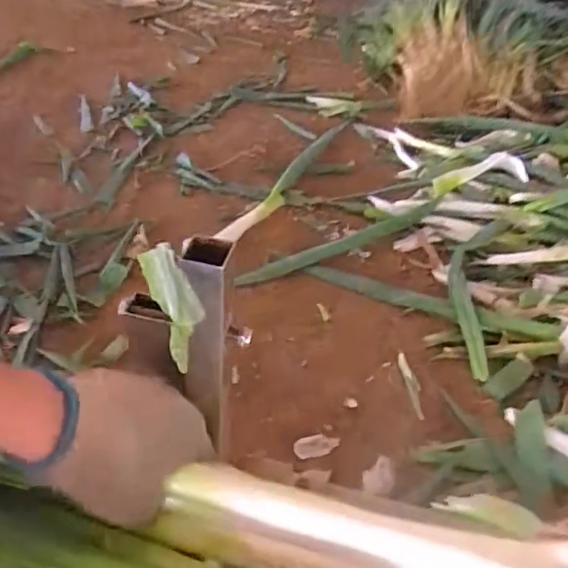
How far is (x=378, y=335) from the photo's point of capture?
0.911m

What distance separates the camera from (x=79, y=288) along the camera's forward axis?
3.274 ft

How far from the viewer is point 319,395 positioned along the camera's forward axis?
2.674ft

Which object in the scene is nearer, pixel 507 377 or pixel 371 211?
pixel 507 377

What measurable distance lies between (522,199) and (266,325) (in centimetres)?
61.1

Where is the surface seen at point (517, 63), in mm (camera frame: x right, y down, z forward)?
(676, -638, 1601)

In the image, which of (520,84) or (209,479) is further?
(520,84)

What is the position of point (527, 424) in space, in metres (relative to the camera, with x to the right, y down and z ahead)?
(0.326, 0.188, 0.734)

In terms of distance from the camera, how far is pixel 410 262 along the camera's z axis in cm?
108.3

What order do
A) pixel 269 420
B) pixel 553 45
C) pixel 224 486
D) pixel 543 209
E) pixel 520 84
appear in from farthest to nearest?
pixel 553 45, pixel 520 84, pixel 543 209, pixel 269 420, pixel 224 486

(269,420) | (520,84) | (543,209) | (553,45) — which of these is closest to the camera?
(269,420)

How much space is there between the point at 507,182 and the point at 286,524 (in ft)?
3.445

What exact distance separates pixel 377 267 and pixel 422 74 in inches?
29.66

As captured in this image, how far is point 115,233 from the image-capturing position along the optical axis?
43.16 inches

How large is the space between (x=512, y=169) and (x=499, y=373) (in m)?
0.573

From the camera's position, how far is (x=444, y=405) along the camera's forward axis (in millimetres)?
804

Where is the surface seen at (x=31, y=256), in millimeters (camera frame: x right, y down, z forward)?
(-463, -49, 1007)

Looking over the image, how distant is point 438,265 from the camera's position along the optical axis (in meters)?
1.056

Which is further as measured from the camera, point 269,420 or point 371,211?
point 371,211

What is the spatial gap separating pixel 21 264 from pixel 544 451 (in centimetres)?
90.4

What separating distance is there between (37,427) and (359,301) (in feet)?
2.455

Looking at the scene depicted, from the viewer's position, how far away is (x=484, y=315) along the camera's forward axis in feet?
3.084

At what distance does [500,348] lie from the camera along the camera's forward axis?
0.869 metres
